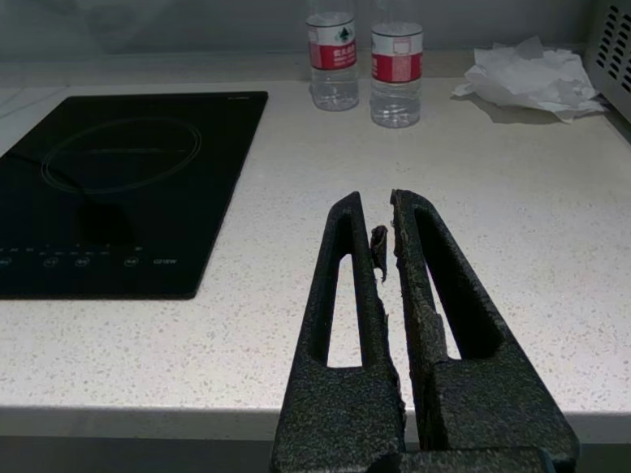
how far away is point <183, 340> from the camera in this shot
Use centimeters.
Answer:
about 40.0 centimeters
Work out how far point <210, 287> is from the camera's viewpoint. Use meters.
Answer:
about 0.443 meters
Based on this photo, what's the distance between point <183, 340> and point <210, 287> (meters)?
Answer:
about 0.057 meters
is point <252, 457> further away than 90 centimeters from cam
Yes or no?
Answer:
no
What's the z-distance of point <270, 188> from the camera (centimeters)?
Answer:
about 55.8 centimeters
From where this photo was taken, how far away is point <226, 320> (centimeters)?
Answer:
about 41.2 centimeters
